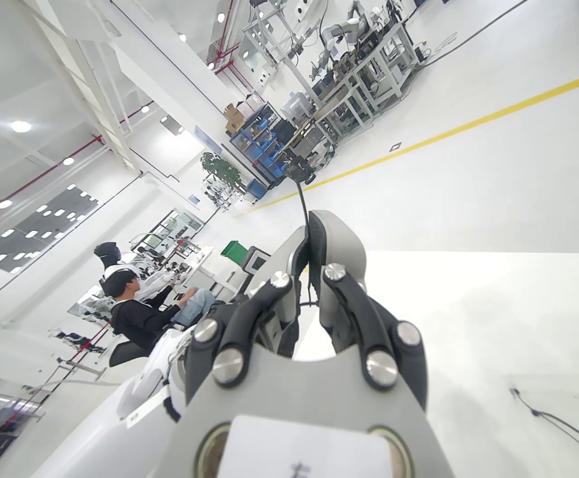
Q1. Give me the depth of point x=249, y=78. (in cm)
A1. approximately 637.7 centimeters

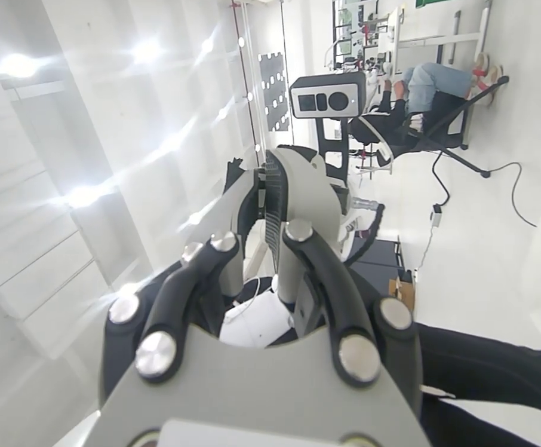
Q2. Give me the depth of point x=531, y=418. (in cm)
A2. approximately 166.5 centimeters

